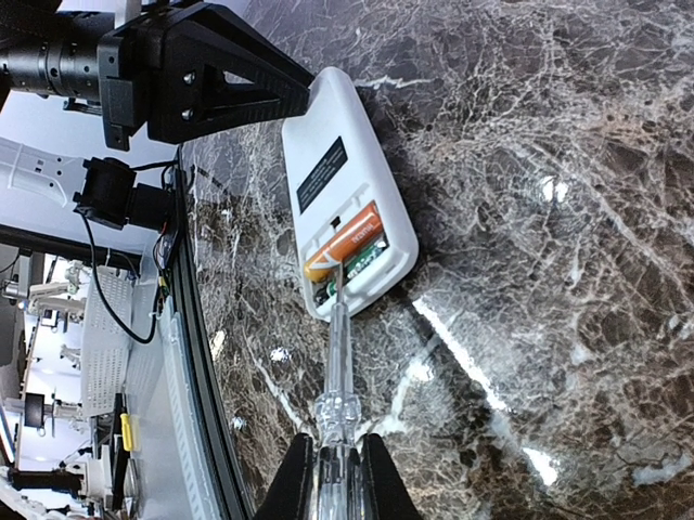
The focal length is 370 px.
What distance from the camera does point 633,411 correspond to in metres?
0.063

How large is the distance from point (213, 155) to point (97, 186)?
0.562 feet

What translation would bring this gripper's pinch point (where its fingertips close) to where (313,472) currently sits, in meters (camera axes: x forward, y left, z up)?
(-0.022, 0.005, 0.006)

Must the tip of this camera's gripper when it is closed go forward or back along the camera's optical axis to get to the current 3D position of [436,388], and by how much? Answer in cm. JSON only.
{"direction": "forward", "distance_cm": 1.9}

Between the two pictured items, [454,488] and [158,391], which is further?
[158,391]

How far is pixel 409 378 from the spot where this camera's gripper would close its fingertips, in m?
0.040

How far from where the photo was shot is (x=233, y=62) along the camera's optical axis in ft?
0.513

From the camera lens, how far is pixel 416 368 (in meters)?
0.120

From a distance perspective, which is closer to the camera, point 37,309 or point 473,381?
point 473,381

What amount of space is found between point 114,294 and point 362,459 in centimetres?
82.8

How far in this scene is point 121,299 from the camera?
73.9cm

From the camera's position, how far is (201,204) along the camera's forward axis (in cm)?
39.7

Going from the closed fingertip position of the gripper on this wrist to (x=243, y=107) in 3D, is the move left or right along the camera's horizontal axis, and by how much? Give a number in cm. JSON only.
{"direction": "left", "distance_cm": 5.0}

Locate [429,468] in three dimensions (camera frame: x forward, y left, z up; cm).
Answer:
(10.6, -3.1, -6.8)

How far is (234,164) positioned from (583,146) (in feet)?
0.967

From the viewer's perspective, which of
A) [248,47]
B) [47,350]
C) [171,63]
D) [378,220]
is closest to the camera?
[378,220]

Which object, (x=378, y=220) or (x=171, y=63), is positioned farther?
(x=171, y=63)

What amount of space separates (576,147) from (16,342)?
4105mm

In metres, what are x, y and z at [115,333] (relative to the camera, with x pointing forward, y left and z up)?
(0.664, 0.456, -0.149)

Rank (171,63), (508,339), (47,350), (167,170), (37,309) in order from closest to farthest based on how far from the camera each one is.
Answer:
(508,339) < (171,63) < (167,170) < (37,309) < (47,350)

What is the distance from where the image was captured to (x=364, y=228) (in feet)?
0.423

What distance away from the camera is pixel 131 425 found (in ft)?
1.923

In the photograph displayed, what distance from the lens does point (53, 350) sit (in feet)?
9.161

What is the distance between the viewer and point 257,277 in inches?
9.22

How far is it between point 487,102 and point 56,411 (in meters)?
3.523

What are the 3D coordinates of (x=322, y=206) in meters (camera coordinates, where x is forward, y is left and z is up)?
(0.152, 0.006, 0.023)

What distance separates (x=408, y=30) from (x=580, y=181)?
4.80 inches
